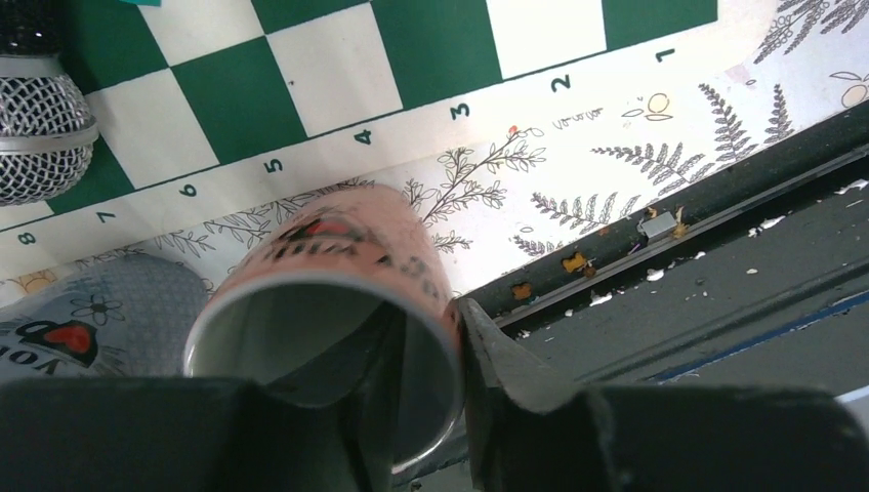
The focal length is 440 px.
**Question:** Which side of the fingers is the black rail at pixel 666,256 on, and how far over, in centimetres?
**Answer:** Right: 10.6cm

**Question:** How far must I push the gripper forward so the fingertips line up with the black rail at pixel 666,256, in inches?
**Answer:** 1.7in

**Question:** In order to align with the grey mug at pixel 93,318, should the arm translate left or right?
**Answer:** Left

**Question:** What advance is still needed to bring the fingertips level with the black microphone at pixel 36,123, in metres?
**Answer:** 0.028m

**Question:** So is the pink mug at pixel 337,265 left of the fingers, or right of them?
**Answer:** Left

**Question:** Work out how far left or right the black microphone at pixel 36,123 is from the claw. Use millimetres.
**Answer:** Left: 114mm

